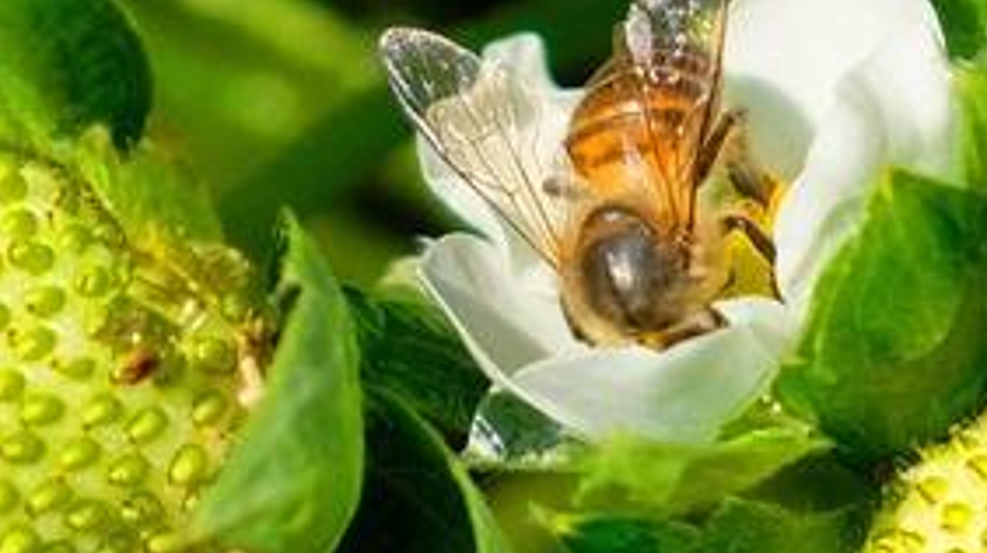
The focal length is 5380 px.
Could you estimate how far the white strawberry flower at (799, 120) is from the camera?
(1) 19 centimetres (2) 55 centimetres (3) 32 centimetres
1
